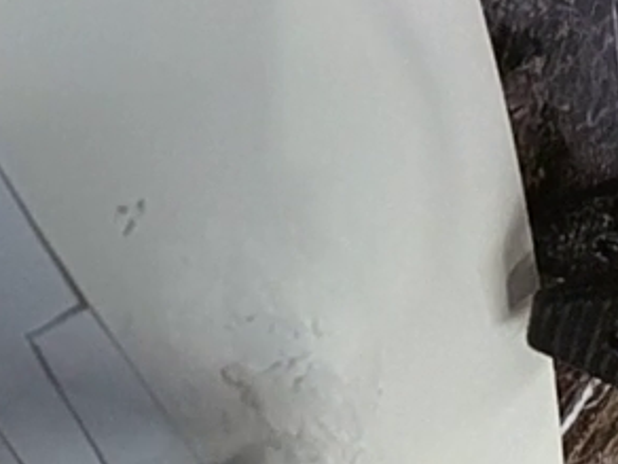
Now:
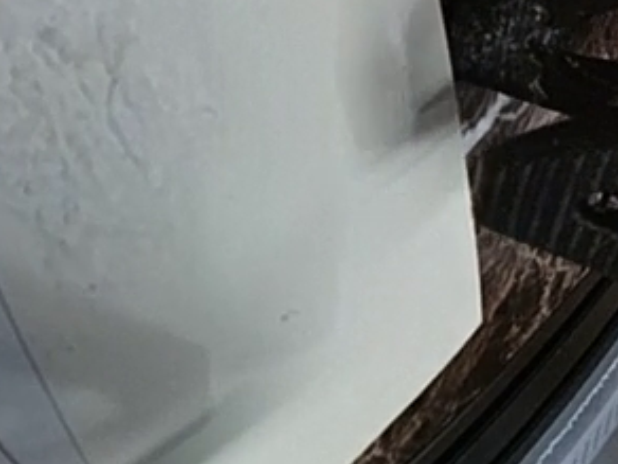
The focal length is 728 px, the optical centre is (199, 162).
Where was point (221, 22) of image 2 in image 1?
[389, 427]
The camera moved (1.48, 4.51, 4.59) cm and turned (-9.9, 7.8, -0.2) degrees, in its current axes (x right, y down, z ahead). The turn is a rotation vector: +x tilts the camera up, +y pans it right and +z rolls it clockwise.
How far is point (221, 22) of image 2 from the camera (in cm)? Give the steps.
Match in image 1: (389, 427)
Lens distortion: too large to triangulate
Depth by eye ≈ 9.3 cm
